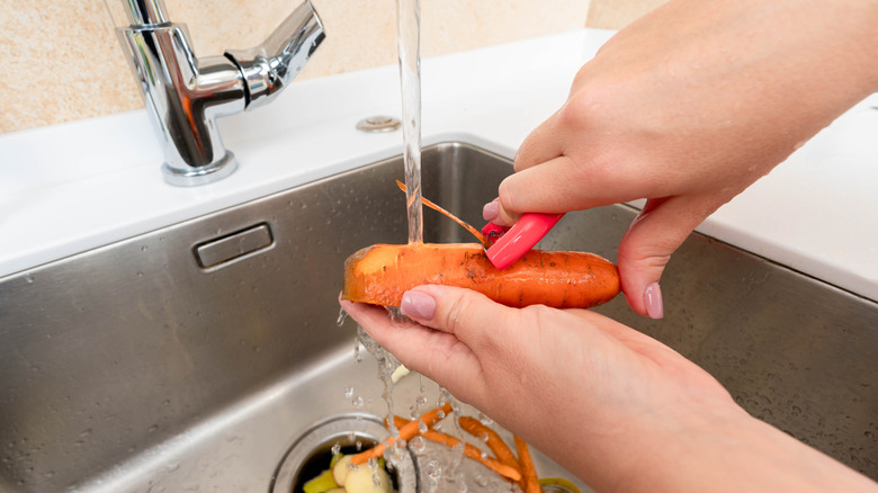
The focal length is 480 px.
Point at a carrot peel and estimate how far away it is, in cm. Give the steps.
Position in the image: (403, 433)
Opposite edges: (351, 463), (450, 405)
Apparent size = √((450 - 351)² + (463 - 405)²) = 115 px
Physical size ≈ 9.3 cm
Distance = focal length · physical size / apparent size = 480 · 9.3 / 115 = 38.8 cm
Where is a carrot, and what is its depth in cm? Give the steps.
Position in the image: (480, 275)
Opposite edges: (345, 270), (617, 281)
Apparent size = √((617 - 345)² + (281 - 270)²) = 272 px
Physical size ≈ 16.4 cm
Distance = focal length · physical size / apparent size = 480 · 16.4 / 272 = 28.9 cm
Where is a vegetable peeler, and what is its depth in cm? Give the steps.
Position in the image: (517, 238)
Opposite edges: (487, 254), (563, 214)
Apparent size = √((563 - 487)² + (254 - 214)²) = 86 px
Physical size ≈ 4.5 cm
Distance = focal length · physical size / apparent size = 480 · 4.5 / 86 = 25.1 cm
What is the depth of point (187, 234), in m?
0.335
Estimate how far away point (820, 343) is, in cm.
27.5
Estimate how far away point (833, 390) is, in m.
0.279
